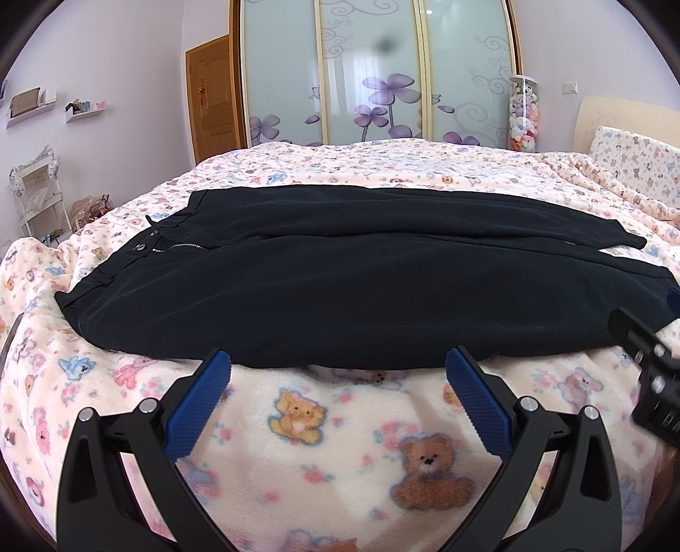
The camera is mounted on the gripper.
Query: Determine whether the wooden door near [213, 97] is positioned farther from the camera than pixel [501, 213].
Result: Yes.
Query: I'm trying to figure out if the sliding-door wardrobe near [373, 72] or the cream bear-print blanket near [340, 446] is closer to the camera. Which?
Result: cream bear-print blanket
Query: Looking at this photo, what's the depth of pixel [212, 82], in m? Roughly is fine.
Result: 2.13
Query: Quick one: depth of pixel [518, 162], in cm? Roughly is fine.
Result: 80
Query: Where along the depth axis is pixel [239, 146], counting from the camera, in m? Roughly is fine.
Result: 2.08
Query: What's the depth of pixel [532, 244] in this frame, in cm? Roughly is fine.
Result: 24
